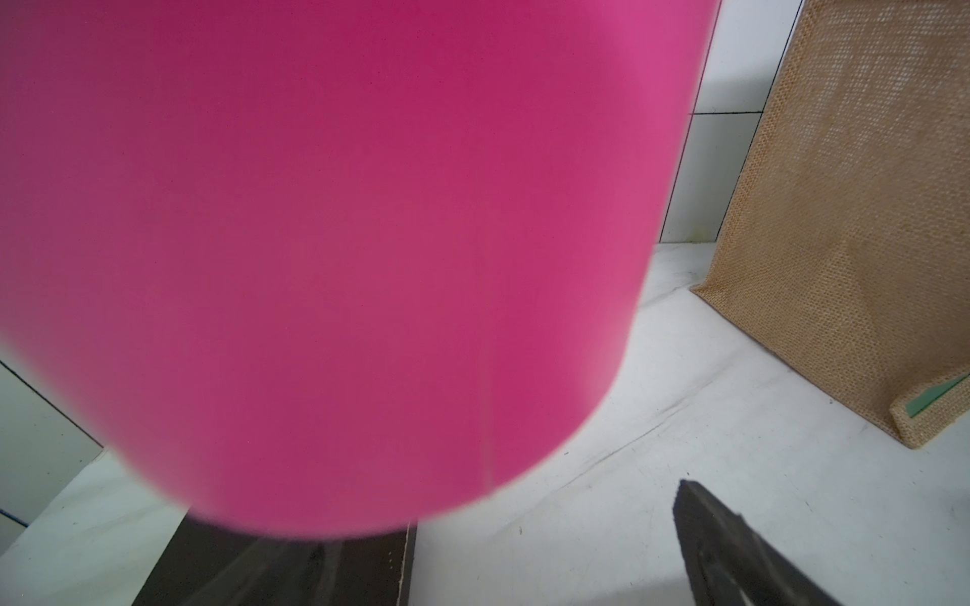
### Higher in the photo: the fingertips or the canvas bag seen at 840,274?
The canvas bag seen at 840,274 is higher in the photo.

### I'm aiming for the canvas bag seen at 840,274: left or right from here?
Right, judging by the image.

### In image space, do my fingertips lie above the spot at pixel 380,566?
Yes.

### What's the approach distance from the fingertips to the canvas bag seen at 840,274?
5.8in ahead.

